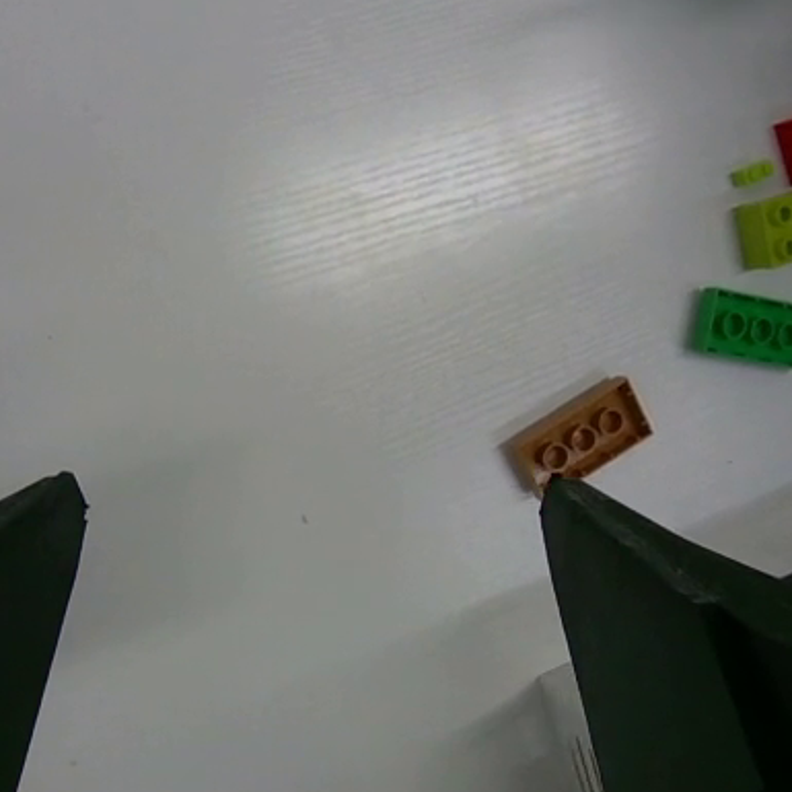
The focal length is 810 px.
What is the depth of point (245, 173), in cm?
33.7
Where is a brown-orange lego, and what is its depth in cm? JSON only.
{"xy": [579, 435], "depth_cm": 38.0}
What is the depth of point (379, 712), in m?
0.380
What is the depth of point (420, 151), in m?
0.352
